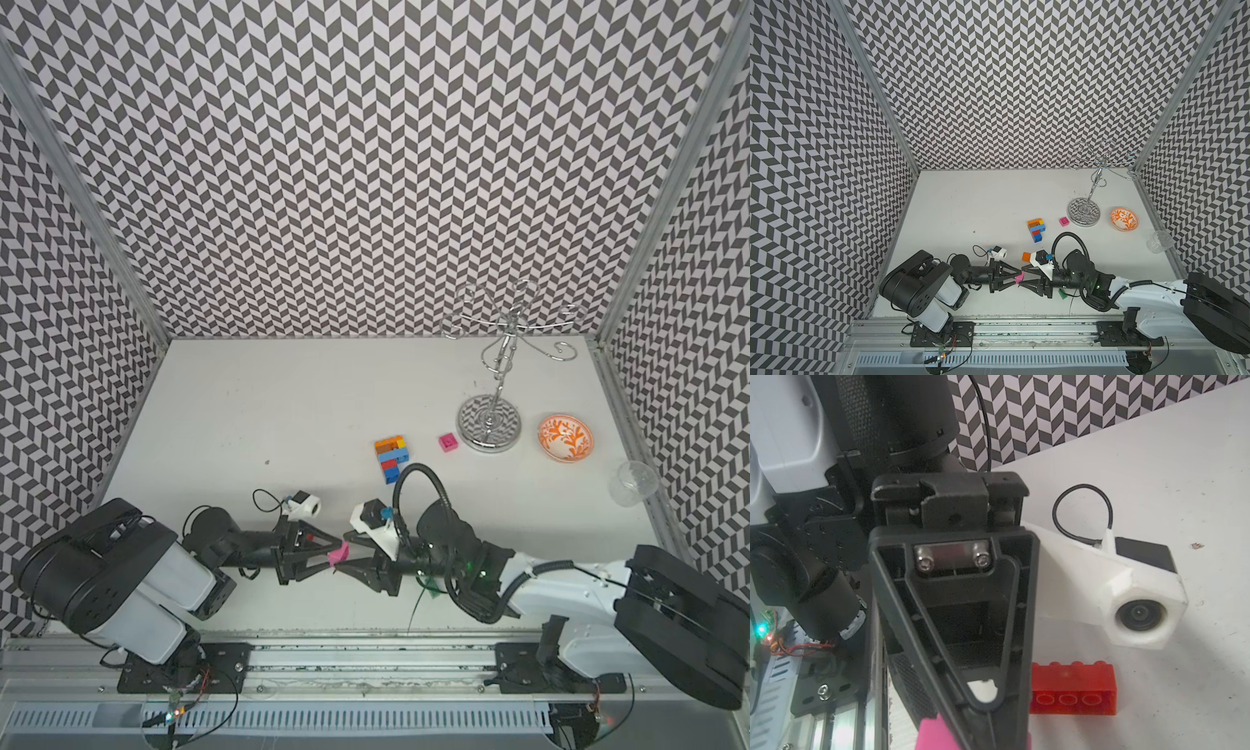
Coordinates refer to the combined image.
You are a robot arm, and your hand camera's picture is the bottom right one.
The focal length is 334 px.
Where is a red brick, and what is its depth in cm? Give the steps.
Location: (1071, 690)
Edge pixels: (1073, 714), (1074, 662)
Span in pixels = √((1074 - 1073)² + (714 - 662)²) = 52 px
Real span ≈ 3.5 cm
Depth = focal length · real span / span in pixels = 334 · 3.5 / 52 = 22.5 cm
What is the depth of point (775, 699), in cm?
30.7
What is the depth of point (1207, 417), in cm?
52.3
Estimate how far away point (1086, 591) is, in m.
0.155
